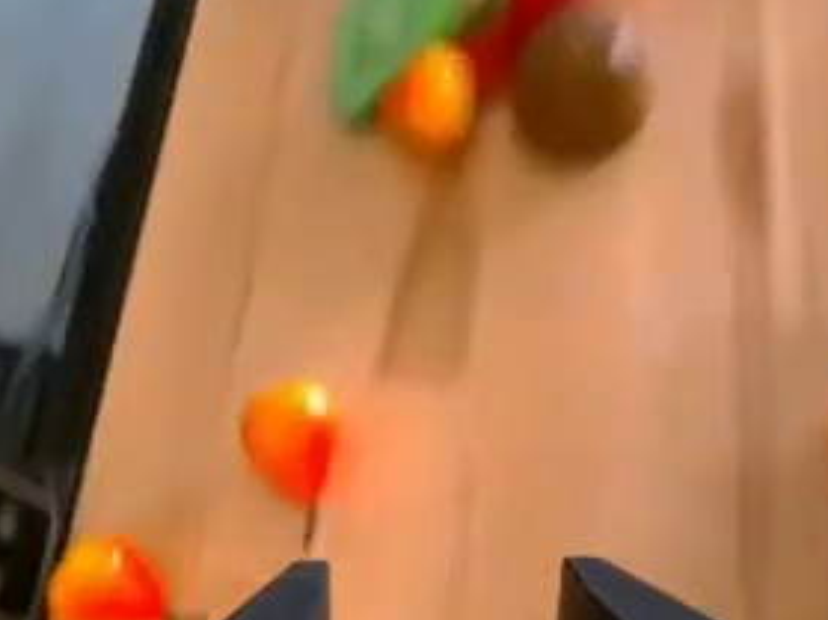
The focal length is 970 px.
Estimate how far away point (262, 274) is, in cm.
35.1
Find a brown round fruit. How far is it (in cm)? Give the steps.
Location: (577, 72)
Edges: (580, 10), (580, 161)
Apparent size = 161 - 10 = 151 px
Actual size ≈ 4.9 cm
Distance = focal length · actual size / apparent size = 970 · 4.9 / 151 = 31.5 cm
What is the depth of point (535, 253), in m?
0.324
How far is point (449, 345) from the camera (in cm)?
32.0
